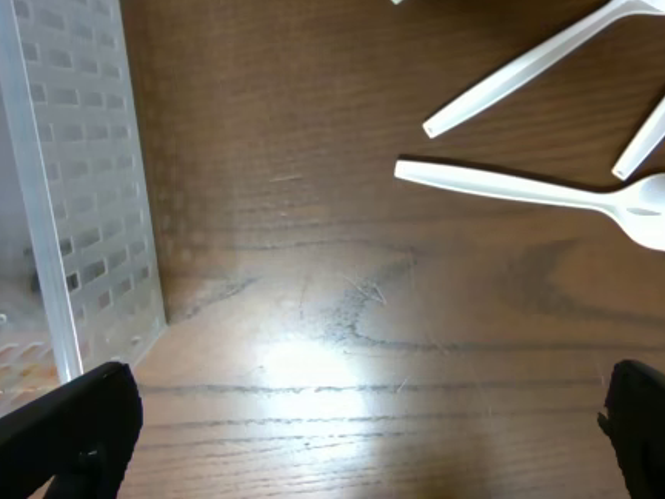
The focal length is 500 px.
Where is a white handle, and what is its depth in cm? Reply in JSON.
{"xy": [454, 177], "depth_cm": 24.0}
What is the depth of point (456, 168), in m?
0.239
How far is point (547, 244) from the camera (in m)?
0.245
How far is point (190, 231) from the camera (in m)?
0.253
